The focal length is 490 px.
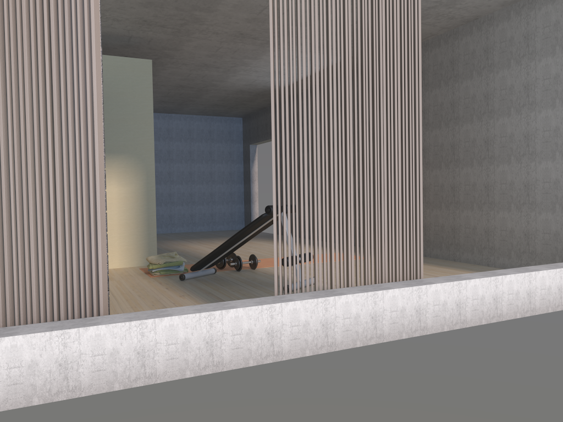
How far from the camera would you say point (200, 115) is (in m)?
11.6

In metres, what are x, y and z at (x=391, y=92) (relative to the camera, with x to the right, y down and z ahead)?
(0.71, -0.76, 3.14)

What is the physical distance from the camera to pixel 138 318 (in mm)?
2310

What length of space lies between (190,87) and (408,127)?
6.13 m

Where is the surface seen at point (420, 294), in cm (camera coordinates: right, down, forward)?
(86, 51, 301)

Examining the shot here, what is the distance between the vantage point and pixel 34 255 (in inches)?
89.5

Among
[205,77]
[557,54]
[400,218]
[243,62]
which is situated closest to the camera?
[400,218]

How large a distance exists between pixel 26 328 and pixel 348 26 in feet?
7.91

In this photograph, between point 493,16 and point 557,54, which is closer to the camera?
point 557,54

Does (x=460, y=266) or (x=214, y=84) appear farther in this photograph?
(x=214, y=84)

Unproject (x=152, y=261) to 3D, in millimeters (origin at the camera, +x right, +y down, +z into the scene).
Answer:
(-1395, 542, 5252)

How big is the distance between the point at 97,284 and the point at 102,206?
390 millimetres

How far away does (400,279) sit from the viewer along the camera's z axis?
321 cm

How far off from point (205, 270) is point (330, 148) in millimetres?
2629

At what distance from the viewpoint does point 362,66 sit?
121 inches

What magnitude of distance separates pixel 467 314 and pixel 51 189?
2.58m

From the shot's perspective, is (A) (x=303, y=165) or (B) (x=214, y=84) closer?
(B) (x=214, y=84)

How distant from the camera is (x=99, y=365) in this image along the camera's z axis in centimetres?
221

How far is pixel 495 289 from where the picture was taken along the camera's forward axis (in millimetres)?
3291

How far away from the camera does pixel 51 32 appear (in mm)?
2285

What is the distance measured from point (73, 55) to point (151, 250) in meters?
3.91

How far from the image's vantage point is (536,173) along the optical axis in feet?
15.9

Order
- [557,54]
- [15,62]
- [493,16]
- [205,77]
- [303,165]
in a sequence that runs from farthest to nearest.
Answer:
[303,165]
[205,77]
[493,16]
[557,54]
[15,62]
